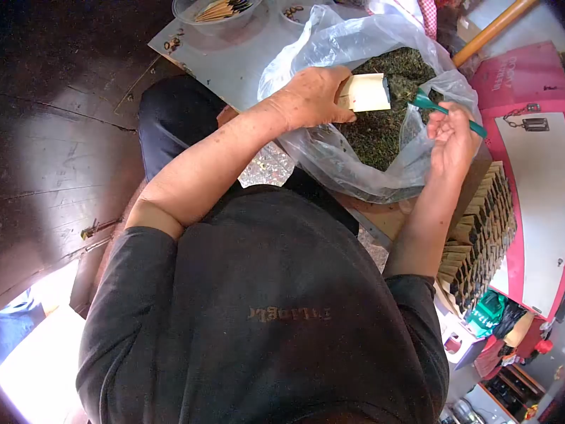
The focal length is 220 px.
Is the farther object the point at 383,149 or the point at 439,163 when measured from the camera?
the point at 383,149

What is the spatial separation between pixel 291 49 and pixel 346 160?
181 millimetres

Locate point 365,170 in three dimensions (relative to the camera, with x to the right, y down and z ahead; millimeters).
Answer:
(117, -58, 287)

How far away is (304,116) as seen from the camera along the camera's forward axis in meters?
0.23

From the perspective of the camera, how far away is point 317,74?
218mm

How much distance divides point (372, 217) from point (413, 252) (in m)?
0.13

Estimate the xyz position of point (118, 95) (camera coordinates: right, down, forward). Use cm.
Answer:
(-41.8, -29.2, 37.0)

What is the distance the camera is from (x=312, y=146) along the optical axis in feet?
0.90

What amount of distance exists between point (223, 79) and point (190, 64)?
0.08 metres

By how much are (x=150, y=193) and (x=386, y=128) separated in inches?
15.41

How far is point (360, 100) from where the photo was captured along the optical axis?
0.806ft

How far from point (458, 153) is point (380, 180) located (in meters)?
0.13

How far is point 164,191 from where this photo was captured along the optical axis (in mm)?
218

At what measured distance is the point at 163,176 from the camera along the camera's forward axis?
22.3 cm

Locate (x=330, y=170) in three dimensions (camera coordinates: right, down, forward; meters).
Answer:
(0.064, -0.056, 0.281)

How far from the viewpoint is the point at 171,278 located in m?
0.17

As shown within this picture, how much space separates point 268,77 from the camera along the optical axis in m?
0.26

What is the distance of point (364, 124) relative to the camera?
332 millimetres

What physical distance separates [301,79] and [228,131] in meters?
0.10
